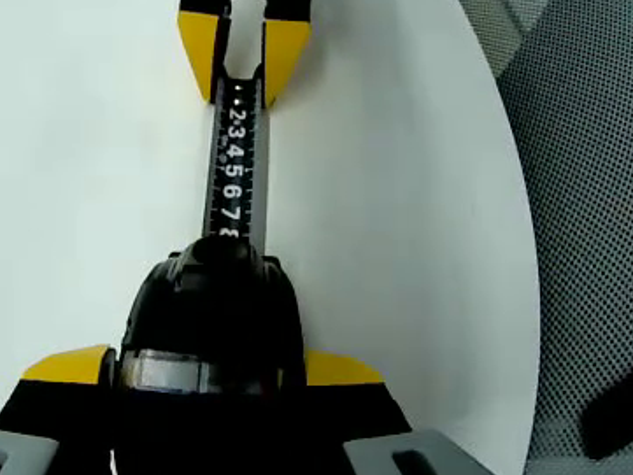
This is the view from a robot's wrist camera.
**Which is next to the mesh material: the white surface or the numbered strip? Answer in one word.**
Surface

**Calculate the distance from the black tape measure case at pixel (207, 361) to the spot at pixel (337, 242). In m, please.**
0.116 metres.

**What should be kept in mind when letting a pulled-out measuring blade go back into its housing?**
Let it retract slowly

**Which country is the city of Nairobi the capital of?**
Kenya

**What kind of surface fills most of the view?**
It is a smooth, white tabletop with a curved edge.

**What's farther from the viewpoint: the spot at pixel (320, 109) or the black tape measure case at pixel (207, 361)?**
The spot at pixel (320, 109).

